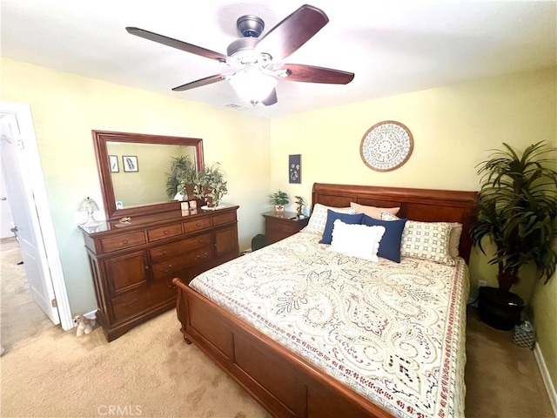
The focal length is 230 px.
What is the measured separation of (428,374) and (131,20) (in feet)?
7.88

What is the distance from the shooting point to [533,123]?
2088 mm

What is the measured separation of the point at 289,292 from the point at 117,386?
144cm

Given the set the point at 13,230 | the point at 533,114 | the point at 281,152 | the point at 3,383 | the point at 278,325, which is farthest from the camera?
the point at 281,152

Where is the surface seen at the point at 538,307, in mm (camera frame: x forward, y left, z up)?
(2008, -2298, -874)

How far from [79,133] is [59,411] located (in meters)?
2.20

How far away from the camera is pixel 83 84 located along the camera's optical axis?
2.13 meters

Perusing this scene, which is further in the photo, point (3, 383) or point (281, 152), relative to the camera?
point (281, 152)

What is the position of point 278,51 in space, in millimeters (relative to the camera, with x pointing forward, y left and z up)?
(1128, -2, 781)

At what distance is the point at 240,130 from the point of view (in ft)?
11.7

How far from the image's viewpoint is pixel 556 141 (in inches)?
79.0

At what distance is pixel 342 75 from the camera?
1423 millimetres

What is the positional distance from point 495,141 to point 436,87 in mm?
809

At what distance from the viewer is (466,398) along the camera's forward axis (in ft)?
5.19

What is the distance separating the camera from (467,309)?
8.17ft

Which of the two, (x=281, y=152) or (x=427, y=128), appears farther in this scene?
(x=281, y=152)

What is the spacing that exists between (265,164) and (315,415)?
136 inches

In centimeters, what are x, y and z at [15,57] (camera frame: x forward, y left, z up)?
(175, 203, 117)

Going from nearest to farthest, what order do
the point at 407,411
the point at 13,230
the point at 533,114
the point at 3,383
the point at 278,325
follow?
the point at 407,411 < the point at 278,325 < the point at 3,383 < the point at 533,114 < the point at 13,230

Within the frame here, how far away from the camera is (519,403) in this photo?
152 centimetres

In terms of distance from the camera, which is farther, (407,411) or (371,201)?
(371,201)

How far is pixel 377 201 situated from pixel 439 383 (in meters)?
2.19

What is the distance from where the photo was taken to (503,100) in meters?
2.17
